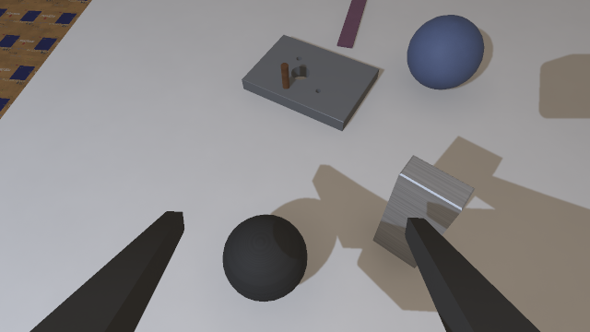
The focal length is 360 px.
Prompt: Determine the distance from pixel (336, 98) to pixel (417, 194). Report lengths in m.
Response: 0.17

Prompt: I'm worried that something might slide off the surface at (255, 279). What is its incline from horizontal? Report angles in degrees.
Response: 48

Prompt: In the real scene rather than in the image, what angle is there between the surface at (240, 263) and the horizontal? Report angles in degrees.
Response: 37

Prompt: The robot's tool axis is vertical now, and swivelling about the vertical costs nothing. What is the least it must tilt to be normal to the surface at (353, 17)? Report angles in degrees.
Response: 0

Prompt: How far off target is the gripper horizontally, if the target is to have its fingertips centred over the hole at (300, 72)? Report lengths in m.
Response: 0.20

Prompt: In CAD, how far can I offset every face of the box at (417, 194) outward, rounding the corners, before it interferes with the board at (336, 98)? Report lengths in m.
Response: 0.10

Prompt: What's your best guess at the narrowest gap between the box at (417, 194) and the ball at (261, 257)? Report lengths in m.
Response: 0.05

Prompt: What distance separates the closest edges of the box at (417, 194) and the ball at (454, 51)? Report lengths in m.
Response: 0.14

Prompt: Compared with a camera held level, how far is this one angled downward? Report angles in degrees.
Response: 57

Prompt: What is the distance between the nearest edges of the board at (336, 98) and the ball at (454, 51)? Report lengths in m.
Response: 0.03

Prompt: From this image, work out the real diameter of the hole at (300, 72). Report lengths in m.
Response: 0.02

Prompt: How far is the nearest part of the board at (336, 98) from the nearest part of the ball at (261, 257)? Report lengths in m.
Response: 0.11

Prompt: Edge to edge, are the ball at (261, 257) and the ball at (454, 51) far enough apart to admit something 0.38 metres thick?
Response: No

